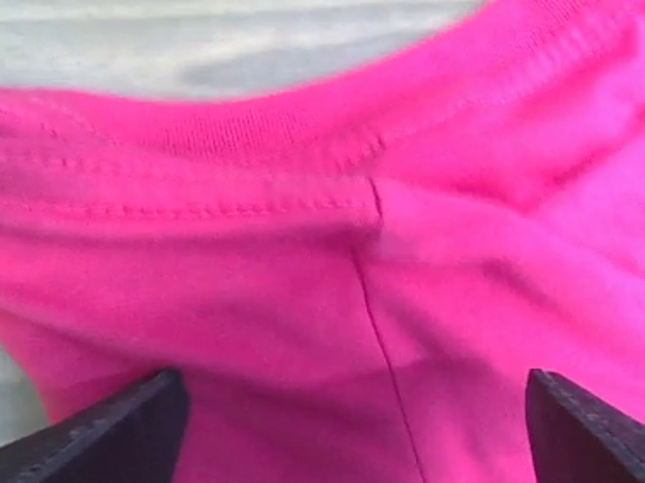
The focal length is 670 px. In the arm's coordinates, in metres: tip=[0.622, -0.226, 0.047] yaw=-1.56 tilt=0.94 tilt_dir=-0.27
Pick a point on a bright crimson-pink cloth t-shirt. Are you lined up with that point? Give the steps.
Bright crimson-pink cloth t-shirt: at (623, 185)
Going straight down, the gripper lands at: (340, 378)
Offset right in the picture ≈ 0.081 m
Offset up in the picture ≈ 0.050 m
Picture right, in the arm's axes = (cos(yaw), sin(yaw)) = (cos(-1.56), sin(-1.56)) = (0.011, -1.000)
Picture up, in the arm's axes = (-sin(yaw), cos(yaw)) = (1.000, 0.011)
Move = offset right · picture right + offset up · picture up = 0.081 · (0.011, -1.000) + 0.050 · (1.000, 0.011) = (0.051, -0.080) m
Target = tip + move = (0.622, -0.226) + (0.051, -0.080) = (0.673, -0.306) m
Distance to move = √(0.051² + (-0.080)²) = 0.095 m
Lined up (within 0.02 m)? 0.095 ≥ 0.02, so no
